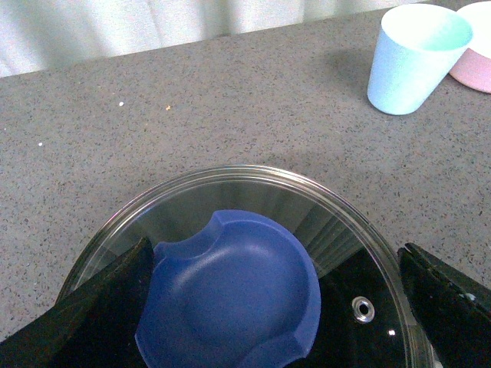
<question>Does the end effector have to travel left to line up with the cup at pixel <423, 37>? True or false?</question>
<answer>false</answer>
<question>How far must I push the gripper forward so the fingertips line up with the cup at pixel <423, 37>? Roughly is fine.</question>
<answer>251 mm</answer>
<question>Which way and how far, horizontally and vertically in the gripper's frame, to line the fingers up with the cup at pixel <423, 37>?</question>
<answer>right 166 mm; up 49 mm</answer>
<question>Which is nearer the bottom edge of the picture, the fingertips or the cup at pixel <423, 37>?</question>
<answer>the fingertips</answer>
